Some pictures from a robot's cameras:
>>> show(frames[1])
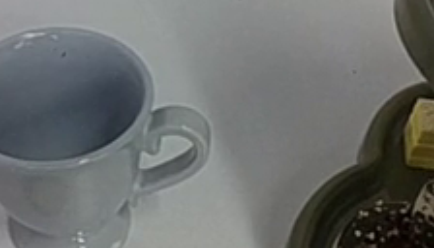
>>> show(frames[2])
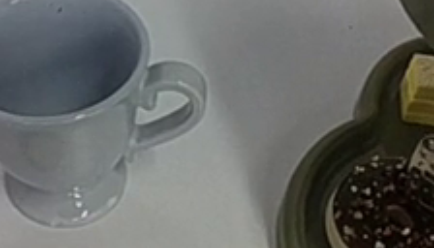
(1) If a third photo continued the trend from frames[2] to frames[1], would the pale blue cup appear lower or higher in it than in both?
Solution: lower
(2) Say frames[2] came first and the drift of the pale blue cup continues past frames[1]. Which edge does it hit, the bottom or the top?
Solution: the bottom
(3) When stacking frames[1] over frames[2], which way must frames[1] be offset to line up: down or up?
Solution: up
